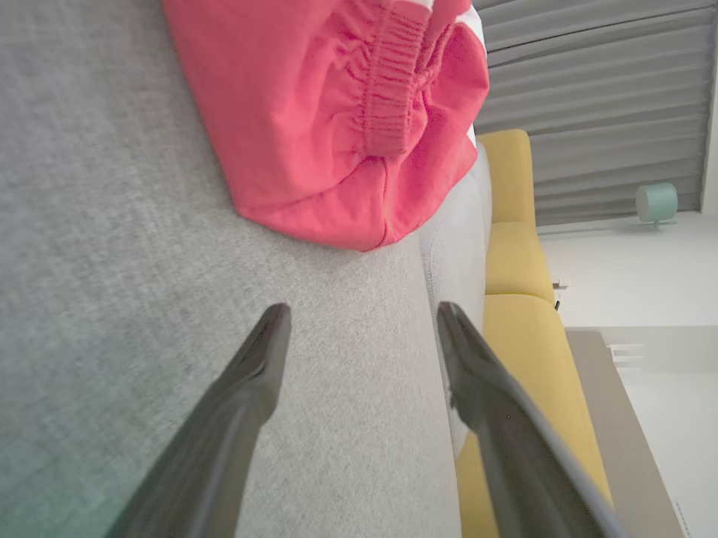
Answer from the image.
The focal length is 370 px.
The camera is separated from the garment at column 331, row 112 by 14.1 cm.
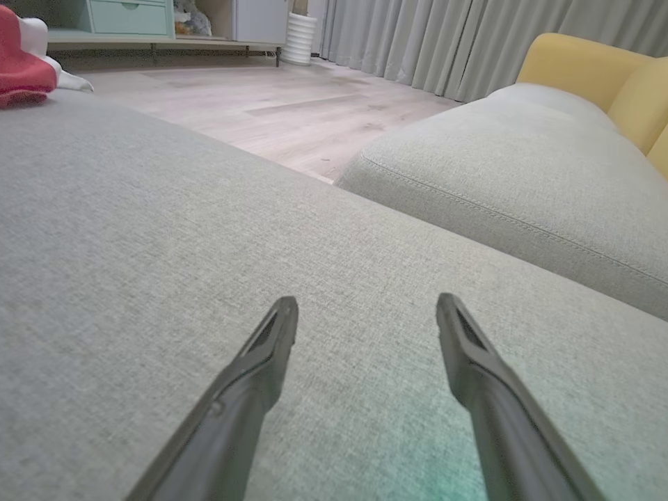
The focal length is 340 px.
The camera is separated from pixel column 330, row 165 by 134.6 cm.
